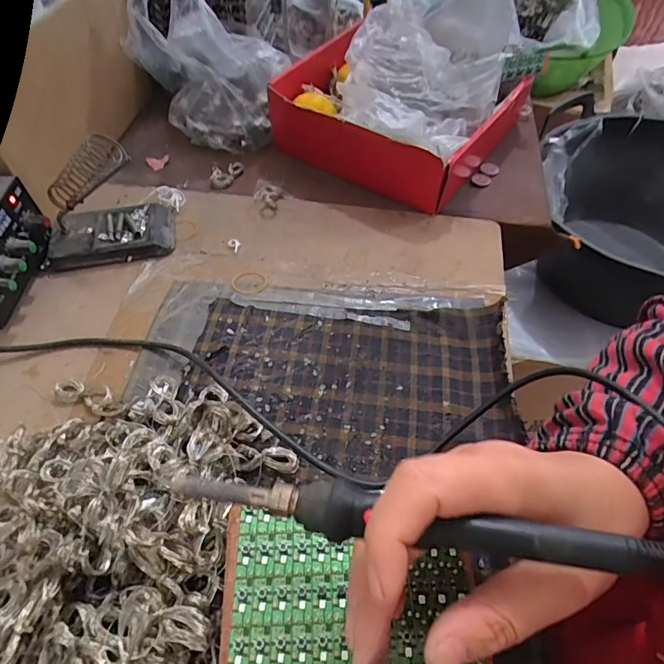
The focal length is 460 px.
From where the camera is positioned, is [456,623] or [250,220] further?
[250,220]

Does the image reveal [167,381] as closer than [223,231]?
Yes

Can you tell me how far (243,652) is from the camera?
21.7 centimetres

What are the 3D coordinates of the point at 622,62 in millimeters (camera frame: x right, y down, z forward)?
(821, -761, 1300)

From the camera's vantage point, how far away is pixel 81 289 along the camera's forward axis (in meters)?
0.41

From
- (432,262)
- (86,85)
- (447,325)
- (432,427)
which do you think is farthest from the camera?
(86,85)

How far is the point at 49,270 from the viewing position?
41.5 cm

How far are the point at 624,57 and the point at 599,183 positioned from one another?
82.2 cm

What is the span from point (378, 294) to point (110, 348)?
0.23m

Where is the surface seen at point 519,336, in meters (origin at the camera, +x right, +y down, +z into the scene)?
(0.285, 0.006, 0.698)

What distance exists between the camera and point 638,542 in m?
0.16

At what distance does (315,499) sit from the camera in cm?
17.6

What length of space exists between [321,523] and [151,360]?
235mm

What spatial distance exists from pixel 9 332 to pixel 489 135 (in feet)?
1.63

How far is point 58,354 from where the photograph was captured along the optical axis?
36.4 cm

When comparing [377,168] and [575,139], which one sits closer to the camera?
[377,168]

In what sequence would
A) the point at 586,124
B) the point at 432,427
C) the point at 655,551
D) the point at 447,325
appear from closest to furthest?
the point at 655,551, the point at 432,427, the point at 447,325, the point at 586,124

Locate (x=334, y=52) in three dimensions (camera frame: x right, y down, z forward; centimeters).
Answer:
(0.3, -31.8, 52.3)

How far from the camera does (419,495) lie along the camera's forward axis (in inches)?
6.22

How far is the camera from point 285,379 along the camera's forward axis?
1.142ft

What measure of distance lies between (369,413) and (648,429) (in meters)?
0.17

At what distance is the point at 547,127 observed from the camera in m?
0.70

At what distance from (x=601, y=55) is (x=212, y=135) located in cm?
90.8
